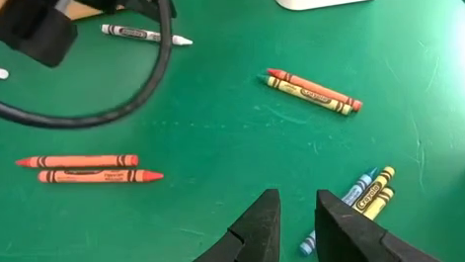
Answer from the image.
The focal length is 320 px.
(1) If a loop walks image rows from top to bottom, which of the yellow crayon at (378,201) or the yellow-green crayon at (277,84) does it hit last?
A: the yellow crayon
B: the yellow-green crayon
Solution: A
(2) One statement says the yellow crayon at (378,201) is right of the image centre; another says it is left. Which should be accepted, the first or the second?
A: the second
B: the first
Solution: B
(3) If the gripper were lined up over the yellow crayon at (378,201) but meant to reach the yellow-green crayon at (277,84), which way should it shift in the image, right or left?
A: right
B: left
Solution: B
